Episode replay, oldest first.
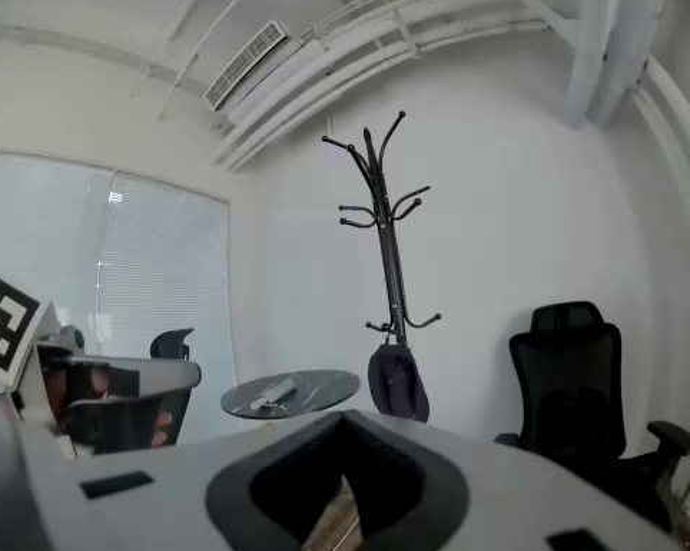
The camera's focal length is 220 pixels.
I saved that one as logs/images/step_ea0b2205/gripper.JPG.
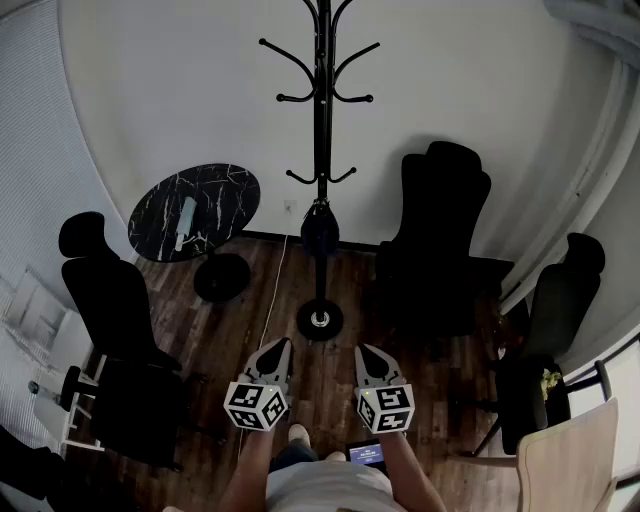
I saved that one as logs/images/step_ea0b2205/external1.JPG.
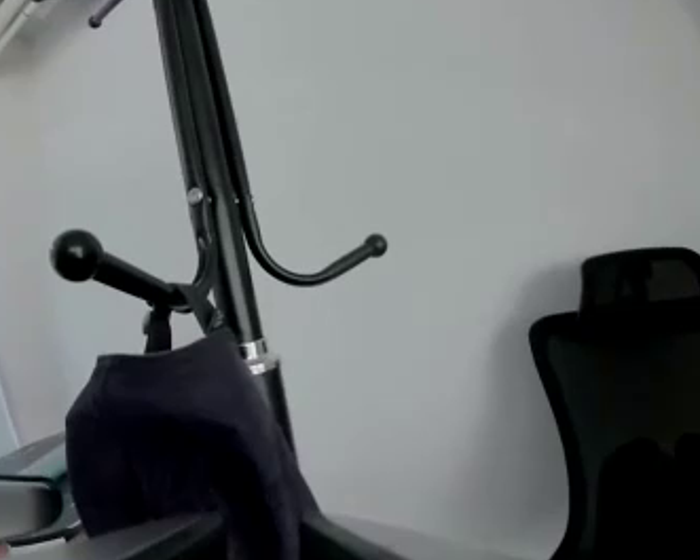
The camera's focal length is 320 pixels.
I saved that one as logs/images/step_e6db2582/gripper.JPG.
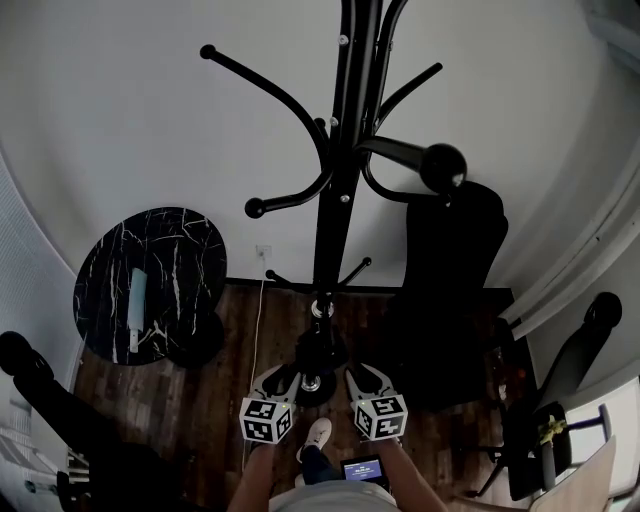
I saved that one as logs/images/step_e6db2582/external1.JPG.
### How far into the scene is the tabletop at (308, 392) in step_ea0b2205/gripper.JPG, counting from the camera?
Looks like 1.01 meters.

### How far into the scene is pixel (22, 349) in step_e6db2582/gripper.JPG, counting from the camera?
It's about 1.00 meters away.

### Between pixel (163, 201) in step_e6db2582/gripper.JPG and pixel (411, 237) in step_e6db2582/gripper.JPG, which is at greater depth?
It would be pixel (163, 201) in step_e6db2582/gripper.JPG.

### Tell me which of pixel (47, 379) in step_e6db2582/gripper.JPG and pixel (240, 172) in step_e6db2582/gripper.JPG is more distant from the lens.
Farther: pixel (47, 379) in step_e6db2582/gripper.JPG

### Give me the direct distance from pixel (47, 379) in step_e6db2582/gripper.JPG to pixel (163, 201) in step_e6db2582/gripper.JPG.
It comes to 1.15 meters.

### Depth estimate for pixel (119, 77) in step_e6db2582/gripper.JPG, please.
Roughly 1.05 meters from the viewpoint.

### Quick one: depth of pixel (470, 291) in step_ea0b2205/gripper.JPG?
The camera is 1.07 meters from pixel (470, 291) in step_ea0b2205/gripper.JPG.

